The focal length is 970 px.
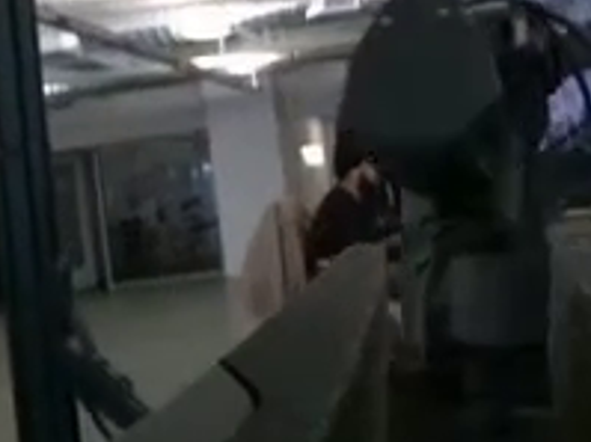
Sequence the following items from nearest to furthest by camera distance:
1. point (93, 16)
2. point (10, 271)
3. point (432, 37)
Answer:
point (432, 37) → point (10, 271) → point (93, 16)

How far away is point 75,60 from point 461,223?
17.631ft

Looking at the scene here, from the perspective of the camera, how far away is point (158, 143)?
546.5cm

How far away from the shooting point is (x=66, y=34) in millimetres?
5523

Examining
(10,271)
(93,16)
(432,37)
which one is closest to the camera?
(432,37)

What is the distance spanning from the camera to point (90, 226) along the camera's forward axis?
5.406 meters

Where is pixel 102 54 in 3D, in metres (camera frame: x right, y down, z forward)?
(-1.096, -0.960, 5.542)

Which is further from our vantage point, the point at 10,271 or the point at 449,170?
the point at 10,271

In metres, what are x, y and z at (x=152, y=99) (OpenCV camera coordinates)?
(-0.808, -0.707, 5.561)

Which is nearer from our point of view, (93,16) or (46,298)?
(46,298)

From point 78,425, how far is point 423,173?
0.478m

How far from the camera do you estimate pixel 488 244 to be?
0.399 m

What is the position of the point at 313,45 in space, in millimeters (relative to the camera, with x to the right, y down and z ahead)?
(110, -1043, 5646)

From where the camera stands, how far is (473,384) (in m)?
0.382

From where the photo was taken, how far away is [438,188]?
0.385 metres

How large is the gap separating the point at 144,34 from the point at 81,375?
5001 mm

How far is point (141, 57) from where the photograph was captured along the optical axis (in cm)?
556.5

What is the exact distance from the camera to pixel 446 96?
35.4cm

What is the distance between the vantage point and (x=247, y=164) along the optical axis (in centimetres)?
559.5

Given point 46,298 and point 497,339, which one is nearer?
point 497,339

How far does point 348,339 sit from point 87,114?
220.51 inches

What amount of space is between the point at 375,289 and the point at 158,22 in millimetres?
5649
